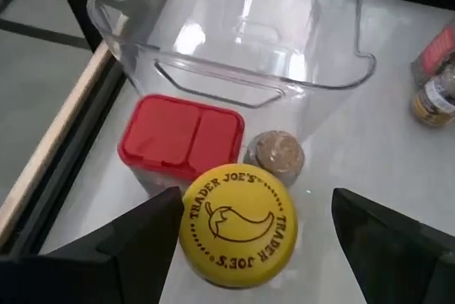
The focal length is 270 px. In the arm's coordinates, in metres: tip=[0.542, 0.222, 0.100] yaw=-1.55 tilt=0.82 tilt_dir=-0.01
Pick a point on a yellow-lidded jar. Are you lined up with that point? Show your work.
Yellow-lidded jar: at (238, 226)
Where the gripper would land if lowered vertically: (259, 202)
Error right in the picture ≈ -0.008 m
Error up in the picture ≈ -0.009 m
Picture right, in the arm's axes = (cos(yaw), sin(yaw)) = (cos(-1.55), sin(-1.55)) = (0.021, -1.000)
Picture up, in the arm's axes = (-sin(yaw), cos(yaw)) = (1.000, 0.021)
Move = error right × picture right + error up × picture up = -0.008 × (0.021, -1.000) + (-0.009) × (1.000, 0.021) = (-0.009, 0.008) m
Goal = tip + move = (0.542, 0.222) + (-0.009, 0.008) = (0.533, 0.230) m
Distance to move = √((-0.009)² + 0.008²) = 0.012 m
Lined up (within 0.02 m)? 0.012 < 0.02, so yes
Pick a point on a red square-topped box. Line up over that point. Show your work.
Red square-topped box: at (180, 139)
Where the gripper would land if lowered vertically: (259, 202)
Error right in the picture ≈ -0.038 m
Error up in the picture ≈ 0.042 m
Picture right, in the arm's axes = (cos(yaw), sin(yaw)) = (cos(-1.55), sin(-1.55)) = (0.021, -1.000)
Picture up, in the arm's axes = (-sin(yaw), cos(yaw)) = (1.000, 0.021)
Move = error right × picture right + error up × picture up = -0.038 × (0.021, -1.000) + 0.042 × (1.000, 0.021) = (0.041, 0.039) m
Goal = tip + move = (0.542, 0.222) + (0.041, 0.039) = (0.583, 0.261) m
Distance to move = √(0.041² + 0.039²) = 0.057 m
Lined up already (within 0.02 m)? 0.057 ≥ 0.02, so no
